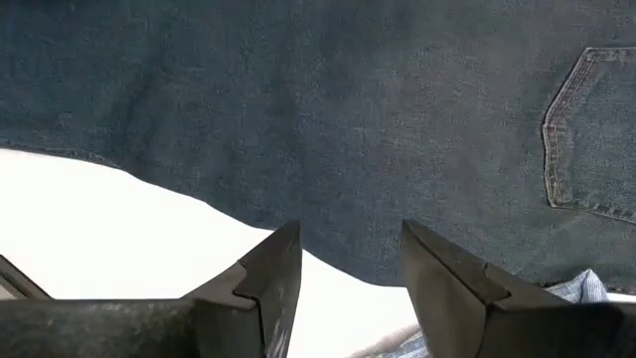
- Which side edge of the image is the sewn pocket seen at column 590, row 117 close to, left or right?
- Right.
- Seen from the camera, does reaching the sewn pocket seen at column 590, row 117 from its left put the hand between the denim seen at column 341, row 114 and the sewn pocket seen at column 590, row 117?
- Yes.
